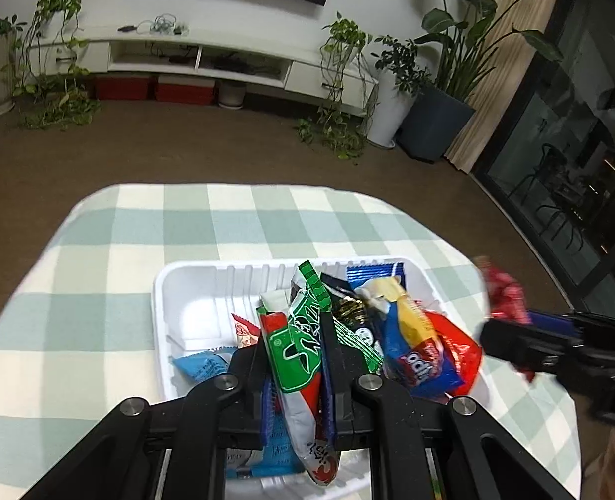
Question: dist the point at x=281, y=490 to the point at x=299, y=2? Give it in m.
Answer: ~2.0 meters

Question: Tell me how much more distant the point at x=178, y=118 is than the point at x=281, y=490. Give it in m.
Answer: ~1.3 meters

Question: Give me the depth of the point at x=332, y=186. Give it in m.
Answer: ~1.4 meters

